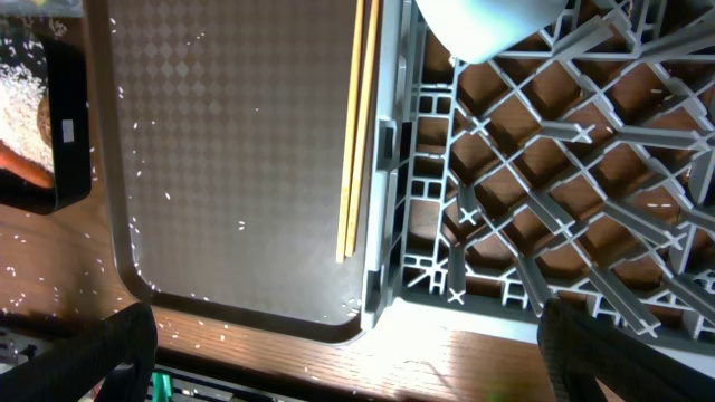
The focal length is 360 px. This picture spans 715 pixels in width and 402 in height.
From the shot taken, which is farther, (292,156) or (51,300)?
(51,300)

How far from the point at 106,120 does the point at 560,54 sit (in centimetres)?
42.3

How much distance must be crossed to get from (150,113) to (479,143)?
319mm

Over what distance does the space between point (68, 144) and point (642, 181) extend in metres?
0.520

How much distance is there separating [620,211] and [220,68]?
0.347m

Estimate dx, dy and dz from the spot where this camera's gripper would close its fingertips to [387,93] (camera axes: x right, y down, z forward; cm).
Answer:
(1.9, -9.5, 11.3)

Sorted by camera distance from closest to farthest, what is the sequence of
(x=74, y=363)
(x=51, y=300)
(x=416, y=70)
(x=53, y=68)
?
(x=74, y=363) < (x=416, y=70) < (x=53, y=68) < (x=51, y=300)

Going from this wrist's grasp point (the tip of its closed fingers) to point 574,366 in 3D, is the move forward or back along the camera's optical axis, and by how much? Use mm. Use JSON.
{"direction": "back", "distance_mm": 17}

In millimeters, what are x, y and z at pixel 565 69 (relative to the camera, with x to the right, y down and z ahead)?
(154, -94, 262)

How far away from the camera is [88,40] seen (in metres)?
0.362

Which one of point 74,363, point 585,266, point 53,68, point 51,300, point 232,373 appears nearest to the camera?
point 74,363

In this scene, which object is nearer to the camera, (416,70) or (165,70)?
(416,70)

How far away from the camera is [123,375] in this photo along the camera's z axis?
7.6 cm

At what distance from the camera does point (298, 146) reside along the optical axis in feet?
1.087

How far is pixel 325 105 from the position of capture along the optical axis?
317 millimetres

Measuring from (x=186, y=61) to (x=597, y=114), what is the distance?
0.353 metres

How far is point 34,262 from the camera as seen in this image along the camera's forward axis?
0.462 m

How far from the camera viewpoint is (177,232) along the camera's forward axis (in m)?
0.389

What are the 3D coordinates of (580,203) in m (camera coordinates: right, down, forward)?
(0.175, 0.004, 0.279)

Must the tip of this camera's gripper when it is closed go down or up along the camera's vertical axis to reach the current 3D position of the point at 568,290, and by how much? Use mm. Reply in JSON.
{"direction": "down", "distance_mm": 39}

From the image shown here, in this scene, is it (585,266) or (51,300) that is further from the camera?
(51,300)

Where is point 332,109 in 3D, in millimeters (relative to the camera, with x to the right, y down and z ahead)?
(-19, -78, 316)

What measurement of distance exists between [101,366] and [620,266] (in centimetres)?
33.5

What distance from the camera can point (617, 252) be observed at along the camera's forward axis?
28.0 centimetres

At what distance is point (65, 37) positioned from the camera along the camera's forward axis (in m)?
0.373

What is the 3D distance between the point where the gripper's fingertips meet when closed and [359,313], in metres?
0.269

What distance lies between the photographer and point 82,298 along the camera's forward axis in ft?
1.487
